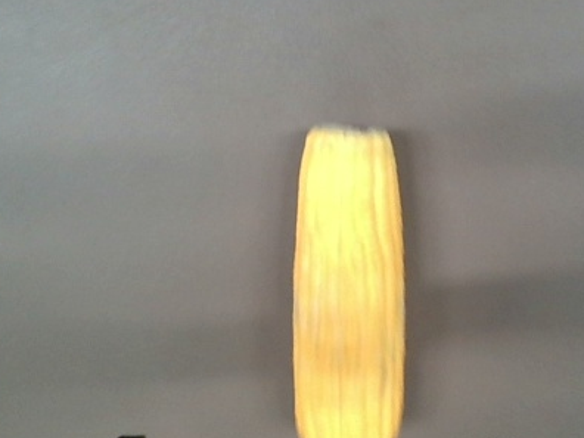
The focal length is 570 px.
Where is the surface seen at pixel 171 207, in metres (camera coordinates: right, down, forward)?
(-0.056, -0.005, 0.280)

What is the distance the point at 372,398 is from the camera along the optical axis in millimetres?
247

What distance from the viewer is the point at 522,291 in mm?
262

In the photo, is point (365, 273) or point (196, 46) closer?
point (365, 273)

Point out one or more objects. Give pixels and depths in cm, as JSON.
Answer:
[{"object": "cob", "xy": [351, 295], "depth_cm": 23.5}]

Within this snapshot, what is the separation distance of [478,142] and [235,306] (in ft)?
0.464

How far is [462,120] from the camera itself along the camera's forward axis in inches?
9.71

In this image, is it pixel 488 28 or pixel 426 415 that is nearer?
pixel 488 28

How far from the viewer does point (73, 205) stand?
288mm

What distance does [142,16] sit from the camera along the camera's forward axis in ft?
0.848

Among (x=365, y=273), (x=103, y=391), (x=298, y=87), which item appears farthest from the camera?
(x=103, y=391)

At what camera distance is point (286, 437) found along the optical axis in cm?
30.5

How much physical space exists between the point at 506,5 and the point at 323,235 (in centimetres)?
12.2

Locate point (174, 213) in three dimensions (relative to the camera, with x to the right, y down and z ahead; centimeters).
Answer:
(-5.5, -0.3, 28.0)

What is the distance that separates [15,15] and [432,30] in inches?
7.16

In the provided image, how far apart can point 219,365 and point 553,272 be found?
6.85 inches

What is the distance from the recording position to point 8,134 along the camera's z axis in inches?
11.16

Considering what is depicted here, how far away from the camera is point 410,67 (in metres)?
0.245
